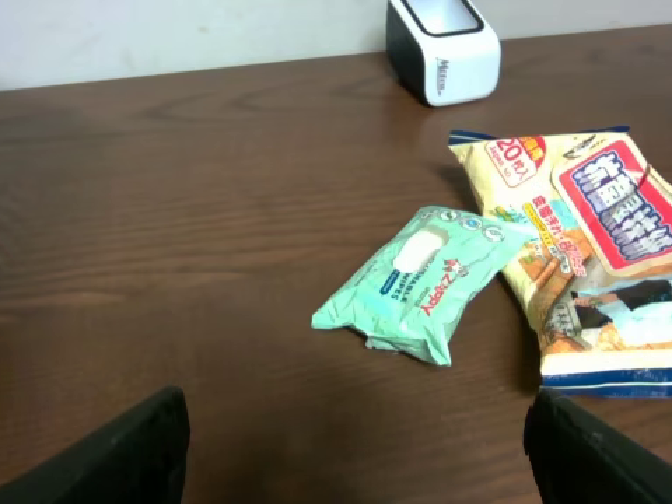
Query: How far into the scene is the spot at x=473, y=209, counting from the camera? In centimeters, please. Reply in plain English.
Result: The spot at x=473, y=209 sits about 34.6 centimetres away.
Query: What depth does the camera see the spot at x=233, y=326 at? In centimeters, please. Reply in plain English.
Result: 27.1 centimetres, roughly.
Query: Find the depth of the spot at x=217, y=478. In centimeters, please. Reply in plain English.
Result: It's about 20.9 centimetres away.
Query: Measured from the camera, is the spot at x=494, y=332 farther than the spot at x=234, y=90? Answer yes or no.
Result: No
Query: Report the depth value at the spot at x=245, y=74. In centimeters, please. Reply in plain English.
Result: I'd say 53.2 centimetres.
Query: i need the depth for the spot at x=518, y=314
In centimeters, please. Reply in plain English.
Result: Looks like 27.2 centimetres.
